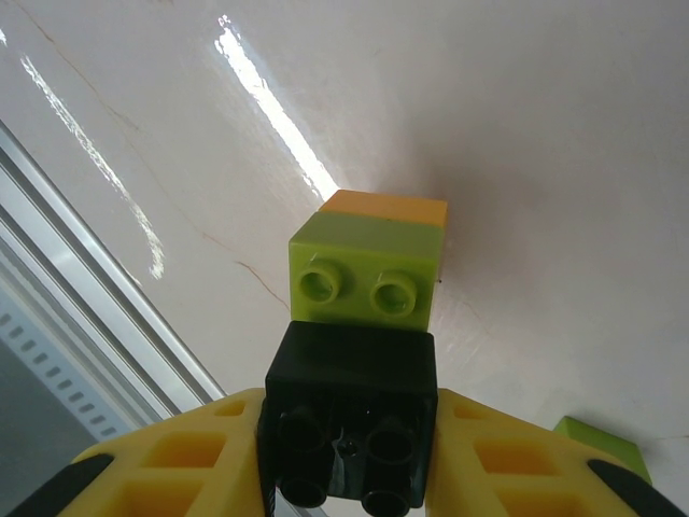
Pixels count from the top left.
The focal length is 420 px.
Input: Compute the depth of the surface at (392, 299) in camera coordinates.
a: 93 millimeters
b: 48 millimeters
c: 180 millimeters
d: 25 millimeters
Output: a
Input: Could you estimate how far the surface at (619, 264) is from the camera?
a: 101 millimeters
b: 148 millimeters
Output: b
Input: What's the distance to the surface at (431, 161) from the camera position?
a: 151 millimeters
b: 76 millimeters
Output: a
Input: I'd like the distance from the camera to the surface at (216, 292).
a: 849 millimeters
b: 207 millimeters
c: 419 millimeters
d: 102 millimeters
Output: b
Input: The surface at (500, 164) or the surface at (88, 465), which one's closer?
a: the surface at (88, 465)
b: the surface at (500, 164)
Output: a
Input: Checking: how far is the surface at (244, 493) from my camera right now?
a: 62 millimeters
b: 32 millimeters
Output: a
